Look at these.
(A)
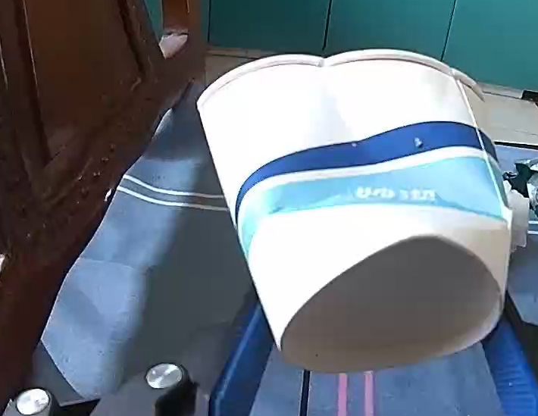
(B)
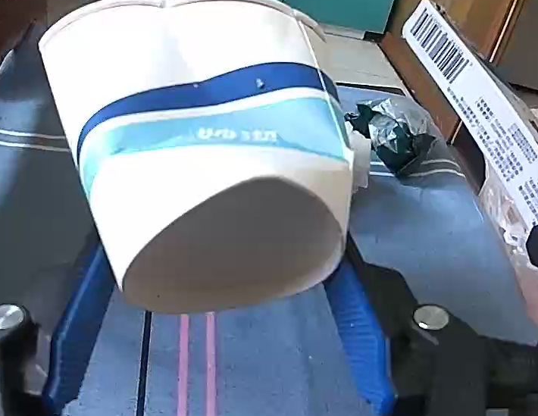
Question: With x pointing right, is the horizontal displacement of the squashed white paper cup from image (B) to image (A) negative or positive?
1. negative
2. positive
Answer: 2. positive

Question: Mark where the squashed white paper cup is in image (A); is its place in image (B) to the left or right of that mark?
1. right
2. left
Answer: 2. left

